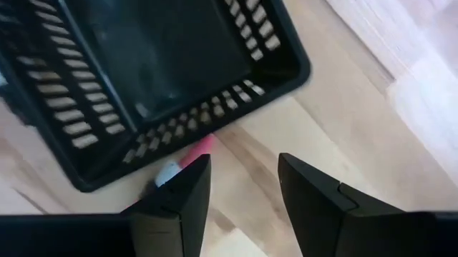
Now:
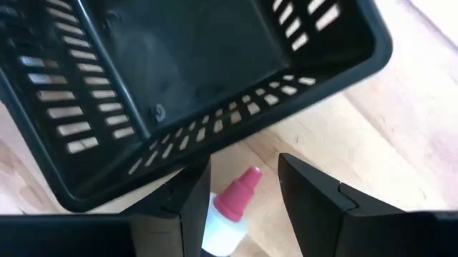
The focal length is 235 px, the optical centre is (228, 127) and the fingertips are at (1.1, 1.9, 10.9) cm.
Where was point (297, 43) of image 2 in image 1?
[255, 55]
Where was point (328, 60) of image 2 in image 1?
[274, 73]
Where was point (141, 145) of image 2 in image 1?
[130, 138]
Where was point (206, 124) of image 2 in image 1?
[183, 120]
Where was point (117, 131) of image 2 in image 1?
[110, 127]
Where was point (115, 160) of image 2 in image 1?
[111, 150]
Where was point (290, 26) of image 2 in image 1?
[249, 40]
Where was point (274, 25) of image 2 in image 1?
[237, 36]
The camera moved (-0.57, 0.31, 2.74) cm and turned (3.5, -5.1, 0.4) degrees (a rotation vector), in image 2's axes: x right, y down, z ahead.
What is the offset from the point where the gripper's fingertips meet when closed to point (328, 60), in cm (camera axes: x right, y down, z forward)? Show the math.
Same point in image 1: (274, 73)
Lens distortion: small
Corrected for the turn = (274, 73) rotated by (-3.5, 5.1, -0.4) degrees = (295, 87)
Disparity in x = 295 - 328 = -33 px
Pixels from centre = 295 - 228 = 67 px
Depth = (focal length * move right - pixels from centre * move ahead) / disparity = (235 * (-0.57) - 67 * 2.74) / (-33) = (-133.95 - 183.58) / (-33) = -317.53 / (-33) = 9.6 cm
Right of the camera = (x - centre x) * depth / focal length = (328 - 228) * 9.6 / 235 = 4.1 cm
Down from the camera = (y - centre y) * depth / focal length = (60 - 127) * 9.6 / 235 = -2.7 cm
Offset = (right, down, depth) - fingertips = (4.1, -2.7, 9.6) - (1.1, 1.9, 10.9) = (3.0, -4.6, -1.3) cm
Between the fingers? no
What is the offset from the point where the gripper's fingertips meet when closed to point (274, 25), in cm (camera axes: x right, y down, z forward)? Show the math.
Same point in image 1: (237, 36)
Lens distortion: small
Corrected for the turn = (237, 36) rotated by (-3.5, 5.1, -0.4) degrees = (257, 51)
Disparity in y = 51 - 25 = 26 px
Pixels from centre = 51 - 127 = -76 px
Depth = (focal length * move down - pixels from centre * move ahead) / disparity = (235 * 0.31 - (-76) * 2.74) / 26 = (72.85 - (-208.24)) / 26 = 281.09 / 26 = 10.8 cm
Right of the camera = (x - centre x) * depth / focal length = (274 - 228) * 10.8 / 235 = 2.1 cm
Down from the camera = (y - centre y) * depth / focal length = (25 - 127) * 10.8 / 235 = -4.7 cm
Offset = (right, down, depth) - fingertips = (2.1, -4.7, 10.8) - (1.1, 1.9, 10.9) = (1.0, -6.6, -0.1) cm
Between the fingers? no
